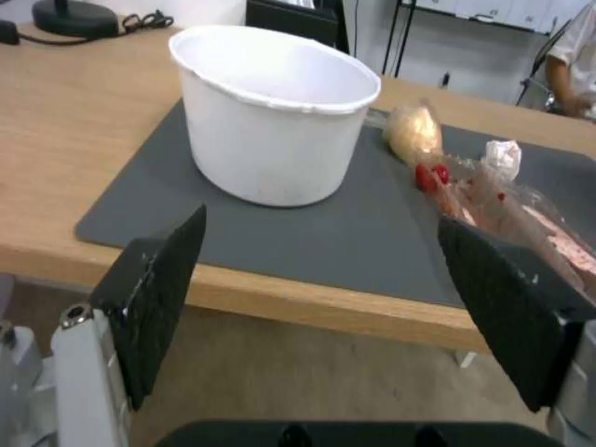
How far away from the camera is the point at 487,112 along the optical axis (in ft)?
2.448

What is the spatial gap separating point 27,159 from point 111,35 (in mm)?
394

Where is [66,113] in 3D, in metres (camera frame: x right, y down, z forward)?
(-0.285, -0.101, 0.369)

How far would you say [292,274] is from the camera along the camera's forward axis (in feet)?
0.846

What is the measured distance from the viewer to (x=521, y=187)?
42.9cm

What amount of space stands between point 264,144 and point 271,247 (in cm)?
6.9

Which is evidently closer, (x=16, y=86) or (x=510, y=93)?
(x=16, y=86)

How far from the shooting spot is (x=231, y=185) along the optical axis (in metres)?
0.302

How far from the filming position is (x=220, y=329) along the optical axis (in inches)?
46.15

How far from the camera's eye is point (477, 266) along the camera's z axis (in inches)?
3.89

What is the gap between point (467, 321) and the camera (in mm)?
258

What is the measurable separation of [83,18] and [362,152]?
0.561 m

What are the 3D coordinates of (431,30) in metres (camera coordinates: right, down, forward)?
(1.245, -1.333, 2.771)

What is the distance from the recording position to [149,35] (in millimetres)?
657

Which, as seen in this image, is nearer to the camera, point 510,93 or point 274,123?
point 274,123

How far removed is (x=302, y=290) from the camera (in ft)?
0.823

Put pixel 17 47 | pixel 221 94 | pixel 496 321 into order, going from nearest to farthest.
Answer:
pixel 496 321, pixel 221 94, pixel 17 47

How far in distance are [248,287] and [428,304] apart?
157 millimetres

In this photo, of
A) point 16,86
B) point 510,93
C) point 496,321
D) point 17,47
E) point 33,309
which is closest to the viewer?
point 496,321

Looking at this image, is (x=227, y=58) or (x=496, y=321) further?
(x=227, y=58)

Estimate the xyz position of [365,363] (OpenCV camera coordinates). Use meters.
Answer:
(0.269, 0.414, 1.185)

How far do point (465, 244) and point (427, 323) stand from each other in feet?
0.545

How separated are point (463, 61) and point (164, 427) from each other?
3.232 metres
